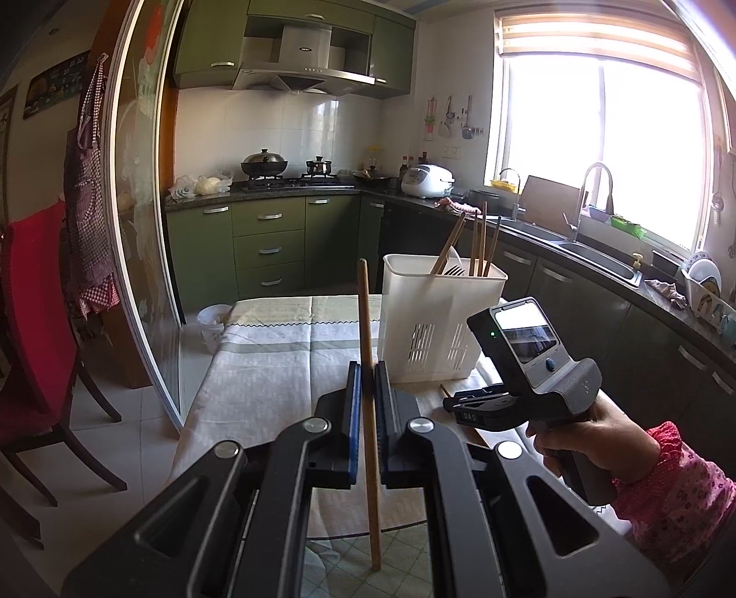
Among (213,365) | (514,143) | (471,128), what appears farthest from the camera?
(471,128)

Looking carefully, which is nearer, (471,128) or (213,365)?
(213,365)

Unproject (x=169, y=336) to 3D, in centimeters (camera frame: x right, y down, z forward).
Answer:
(-97.1, 17.0, 115.2)

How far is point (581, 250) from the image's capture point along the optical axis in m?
1.01

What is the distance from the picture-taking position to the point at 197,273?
149.9cm

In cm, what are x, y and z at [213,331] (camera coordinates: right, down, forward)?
(-79.0, 15.5, 131.9)

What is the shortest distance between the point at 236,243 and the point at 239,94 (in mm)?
1178

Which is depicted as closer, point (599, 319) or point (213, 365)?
point (213, 365)

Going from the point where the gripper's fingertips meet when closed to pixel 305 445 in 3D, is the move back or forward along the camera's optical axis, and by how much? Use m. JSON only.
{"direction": "back", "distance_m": 0.061}

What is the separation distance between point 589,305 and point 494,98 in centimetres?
144.1

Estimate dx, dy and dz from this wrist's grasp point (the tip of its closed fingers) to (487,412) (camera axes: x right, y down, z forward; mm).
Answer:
(99, 55, 71)

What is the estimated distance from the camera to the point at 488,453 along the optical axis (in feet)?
0.22

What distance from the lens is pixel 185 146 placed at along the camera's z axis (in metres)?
1.49

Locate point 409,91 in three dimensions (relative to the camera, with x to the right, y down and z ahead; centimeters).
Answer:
(35.0, -167.1, 178.6)

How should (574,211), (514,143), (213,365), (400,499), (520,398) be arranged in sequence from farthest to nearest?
1. (514,143)
2. (574,211)
3. (213,365)
4. (400,499)
5. (520,398)

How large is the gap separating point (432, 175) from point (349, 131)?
1.03 m

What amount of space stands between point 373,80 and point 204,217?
1.44 m

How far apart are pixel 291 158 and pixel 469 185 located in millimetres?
1337

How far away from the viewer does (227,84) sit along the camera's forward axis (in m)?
1.38

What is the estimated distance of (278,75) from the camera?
1.32 meters

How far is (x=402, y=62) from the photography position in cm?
161.1

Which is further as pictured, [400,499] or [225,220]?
[225,220]

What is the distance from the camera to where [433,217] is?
131.5 centimetres

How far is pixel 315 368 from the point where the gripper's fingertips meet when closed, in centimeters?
26.0

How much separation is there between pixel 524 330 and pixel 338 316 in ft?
1.12

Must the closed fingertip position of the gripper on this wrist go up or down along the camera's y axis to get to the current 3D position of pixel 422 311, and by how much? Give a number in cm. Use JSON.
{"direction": "up", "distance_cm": 2.4}

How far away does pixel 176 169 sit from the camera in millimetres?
1525
